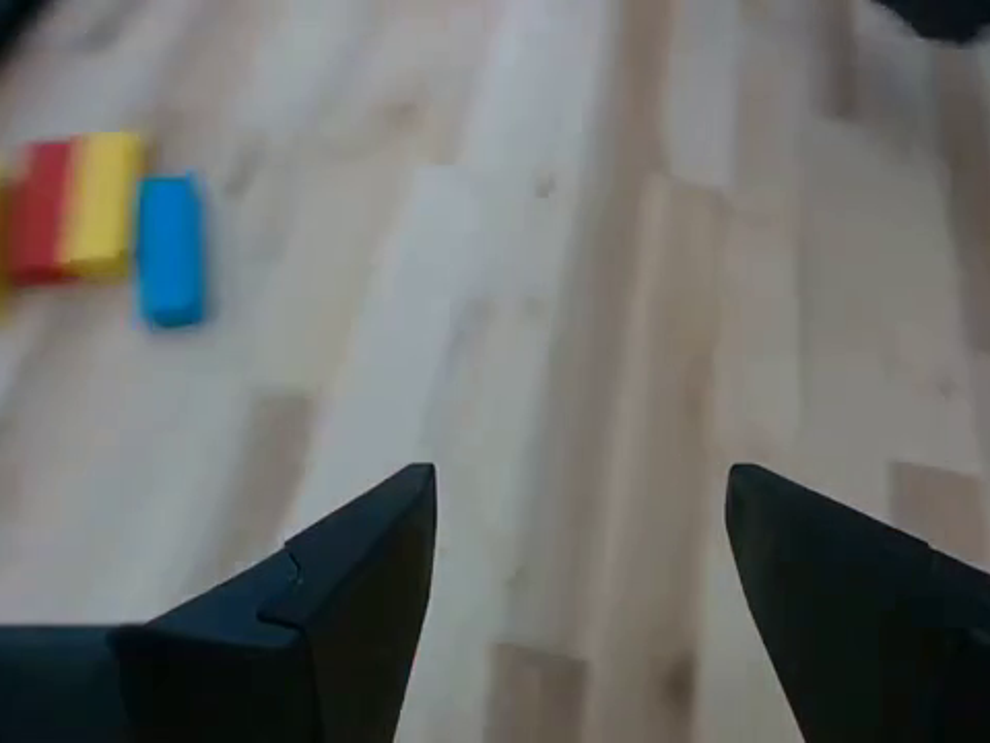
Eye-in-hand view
**If this photo were mirrored left to right, would the red block at (36, 205) end up on the right half?**
yes

**Sharing only one half of the picture, left or right, which half would mostly leave out the yellow block at (110, 153)?**
right

**If a wipe transition reveals the image starting from the right edge, is the gripper revealed before or after the blue block at (170, 250)?**
before

**If the gripper was sweeping leftward in the camera view to line up with the yellow block at (110, 153) and stopped now, which describes its error, stopped short or overshot?**
stopped short

**From which side should air be blown at the blue block at (170, 250) to move it away from the photo's middle, right or left?**
right

